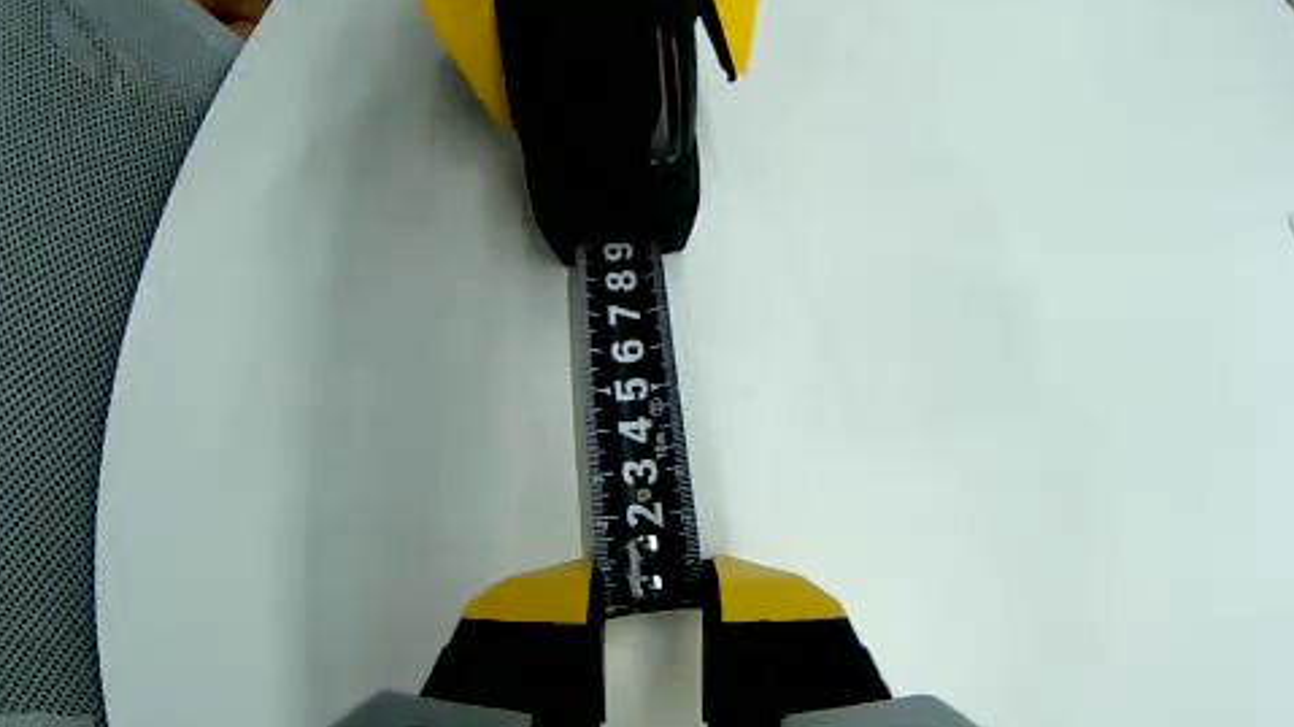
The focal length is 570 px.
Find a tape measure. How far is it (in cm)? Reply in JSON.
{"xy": [630, 395], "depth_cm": 13.3}
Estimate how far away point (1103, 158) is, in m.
0.18
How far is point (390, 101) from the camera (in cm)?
19.8
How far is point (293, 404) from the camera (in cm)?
14.4
